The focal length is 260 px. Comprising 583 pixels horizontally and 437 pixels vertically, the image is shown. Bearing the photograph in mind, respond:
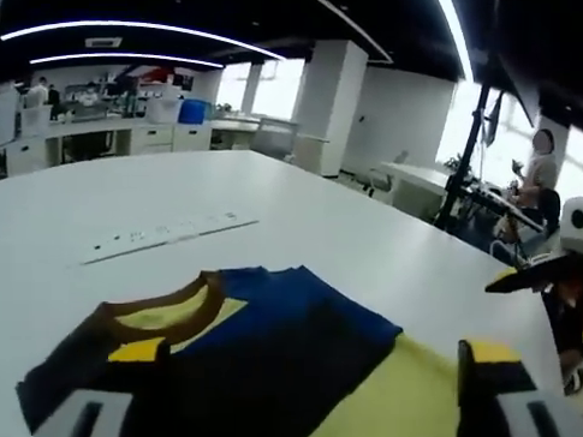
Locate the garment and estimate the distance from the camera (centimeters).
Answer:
(277, 399), 14.8 centimeters

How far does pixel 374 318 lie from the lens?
0.240 meters

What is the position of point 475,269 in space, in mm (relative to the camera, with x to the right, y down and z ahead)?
(387, 102, 425)

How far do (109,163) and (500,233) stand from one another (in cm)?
234.2

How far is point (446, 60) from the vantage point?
3.141 meters

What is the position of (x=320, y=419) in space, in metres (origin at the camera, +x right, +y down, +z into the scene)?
(0.017, 0.140, 0.135)

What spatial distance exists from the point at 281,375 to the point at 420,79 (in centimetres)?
530.8

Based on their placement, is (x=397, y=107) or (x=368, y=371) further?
(x=397, y=107)

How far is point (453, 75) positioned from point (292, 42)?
10.745 feet

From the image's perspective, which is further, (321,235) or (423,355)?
(321,235)

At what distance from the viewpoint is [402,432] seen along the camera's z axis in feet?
0.408

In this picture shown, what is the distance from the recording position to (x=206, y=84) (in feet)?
21.246

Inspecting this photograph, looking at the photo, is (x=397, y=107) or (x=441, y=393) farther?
(x=397, y=107)

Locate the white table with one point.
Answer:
[60,232]

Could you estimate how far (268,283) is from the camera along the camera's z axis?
0.905 feet

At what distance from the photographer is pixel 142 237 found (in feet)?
1.030

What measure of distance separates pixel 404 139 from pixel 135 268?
16.372ft

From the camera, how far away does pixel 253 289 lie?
26.1 centimetres

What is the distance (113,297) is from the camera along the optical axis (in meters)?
0.204
